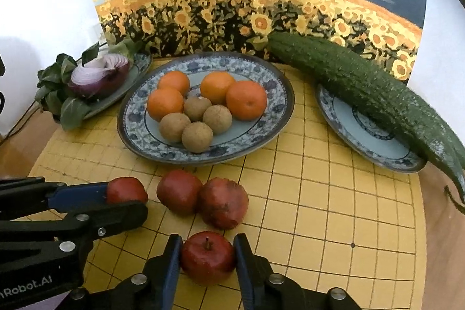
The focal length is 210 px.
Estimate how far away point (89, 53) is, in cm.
22.2
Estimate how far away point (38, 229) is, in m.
0.068
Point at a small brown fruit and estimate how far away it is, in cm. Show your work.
Position in the image: (217, 117)
Edge pixels: (208, 107), (228, 129)
Apparent size = √((228 - 208)² + (129 - 107)²) = 30 px
Physical size ≈ 2.4 cm
Distance = focal length · physical size / apparent size = 210 · 2.4 / 30 = 16.8 cm
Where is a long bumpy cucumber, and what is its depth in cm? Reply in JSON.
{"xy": [352, 77], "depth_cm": 13.4}
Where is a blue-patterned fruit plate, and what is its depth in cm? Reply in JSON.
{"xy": [138, 129], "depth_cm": 18.9}
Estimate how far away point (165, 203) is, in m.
0.138
